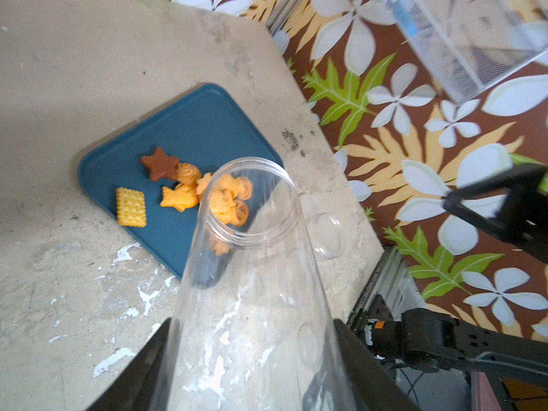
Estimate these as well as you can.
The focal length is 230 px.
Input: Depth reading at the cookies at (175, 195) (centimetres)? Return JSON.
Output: {"result_cm": 30.7}
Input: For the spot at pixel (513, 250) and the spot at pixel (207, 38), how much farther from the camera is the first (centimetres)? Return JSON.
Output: {"result_cm": 9.2}
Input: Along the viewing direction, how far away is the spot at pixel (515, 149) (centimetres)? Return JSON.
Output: {"result_cm": 51.3}
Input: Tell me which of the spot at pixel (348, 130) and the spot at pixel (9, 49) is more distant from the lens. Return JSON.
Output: {"result": "spot at pixel (348, 130)"}
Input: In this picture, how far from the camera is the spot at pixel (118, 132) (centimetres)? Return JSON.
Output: {"result_cm": 29.8}
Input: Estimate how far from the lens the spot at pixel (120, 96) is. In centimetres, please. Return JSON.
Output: {"result_cm": 31.5}
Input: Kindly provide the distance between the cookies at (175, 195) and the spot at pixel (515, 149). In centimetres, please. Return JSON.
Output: {"result_cm": 66.3}
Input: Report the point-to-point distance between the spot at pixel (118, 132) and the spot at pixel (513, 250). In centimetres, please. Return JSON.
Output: {"result_cm": 82.1}
